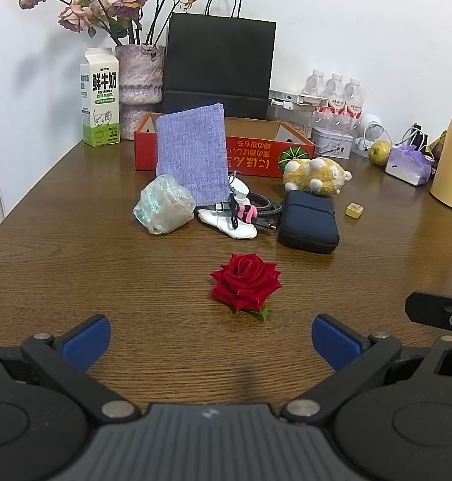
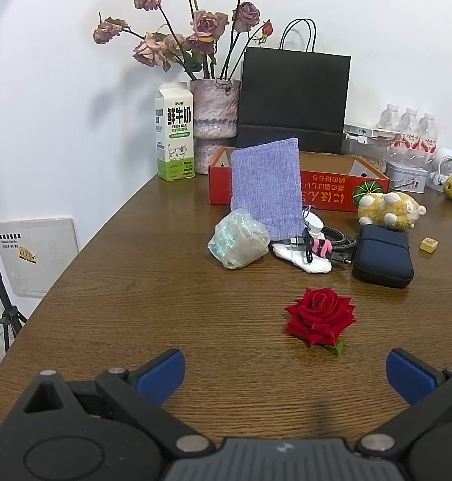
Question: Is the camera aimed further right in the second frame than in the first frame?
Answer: No.

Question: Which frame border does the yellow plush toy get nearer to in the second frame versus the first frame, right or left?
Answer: Right.

